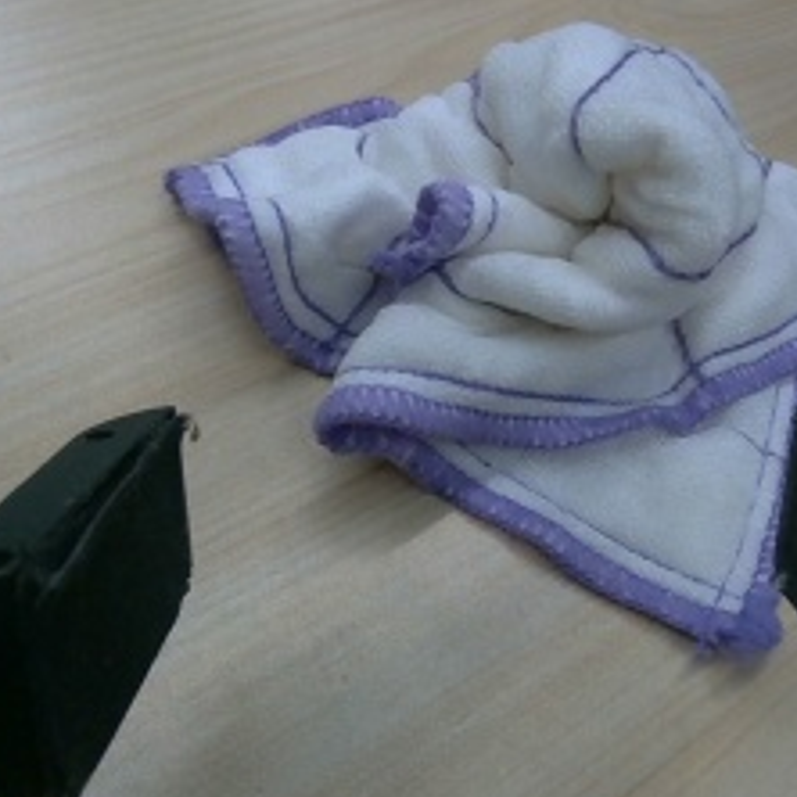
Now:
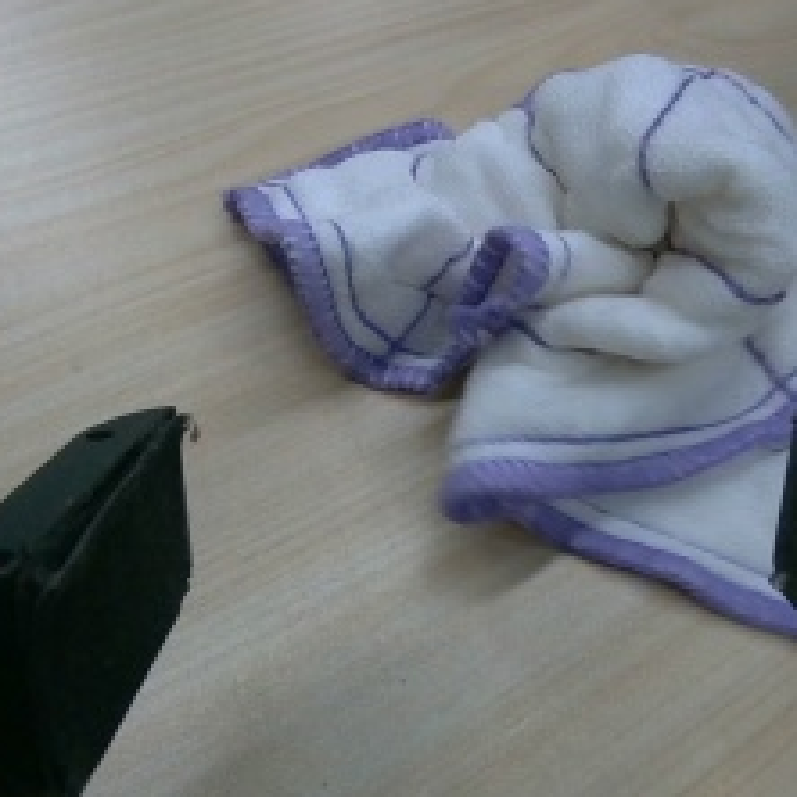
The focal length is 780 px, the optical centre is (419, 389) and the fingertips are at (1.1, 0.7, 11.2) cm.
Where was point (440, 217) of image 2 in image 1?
[384, 193]
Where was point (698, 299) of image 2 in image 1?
[617, 267]
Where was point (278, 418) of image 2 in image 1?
[217, 406]
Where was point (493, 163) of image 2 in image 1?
[438, 137]
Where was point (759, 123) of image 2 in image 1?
[702, 102]
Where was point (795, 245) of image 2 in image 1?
[721, 222]
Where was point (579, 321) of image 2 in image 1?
[495, 273]
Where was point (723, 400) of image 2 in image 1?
[633, 378]
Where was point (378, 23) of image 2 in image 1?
out of view
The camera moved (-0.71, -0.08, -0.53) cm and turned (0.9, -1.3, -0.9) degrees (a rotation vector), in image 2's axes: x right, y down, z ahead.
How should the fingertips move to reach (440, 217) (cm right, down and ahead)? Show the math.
Match in image 1: (384, 193)
Lens distortion: small
With the camera's turn undone = (384, 193) rotated by (-0.9, 1.3, 0.9) degrees = (405, 206)
Shift in x = 405 - 440 = -35 px
Pixels from centre = 405 - 419 = -14 px
Depth = (focal length * move right - pixels from centre * move ahead) / shift = (780 * (-0.71) - (-14) * (-0.53)) / (-35) = (-553.8 - 7.42) / (-35) = -561.22 / (-35) = 16.0 cm
Right of the camera = (x - centre x) * depth / focal length = (440 - 419) * 16.0 / 780 = 0.4 cm
Down from the camera = (y - centre y) * depth / focal length = (217 - 389) * 16.0 / 780 = -3.5 cm
From the fingertips = (right, down, depth) - fingertips = (0.4, -3.5, 16.0) - (1.1, 0.7, 11.2) = (-0.7, -4.2, 4.8) cm
Between the fingers? no
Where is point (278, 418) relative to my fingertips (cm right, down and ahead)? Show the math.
Match in image 1: (217, 406)
Lens distortion: small
With the camera's turn undone = (217, 406) rotated by (-0.9, 1.3, 0.9) degrees = (235, 415)
Shift in x = 235 - 278 = -43 px
Pixels from centre = 235 - 419 = -184 px
Depth = (focal length * move right - pixels from centre * move ahead) / shift = (780 * (-0.71) - (-184) * (-0.53)) / (-43) = (-553.8 - 97.52) / (-43) = -651.32 / (-43) = 15.1 cm
Right of the camera = (x - centre x) * depth / focal length = (278 - 419) * 15.1 / 780 = -2.7 cm
Down from the camera = (y - centre y) * depth / focal length = (418 - 389) * 15.1 / 780 = 0.6 cm
From the fingertips = (right, down, depth) - fingertips = (-2.7, 0.6, 15.1) - (1.1, 0.7, 11.2) = (-3.8, -0.1, 3.9) cm
Between the fingers? no
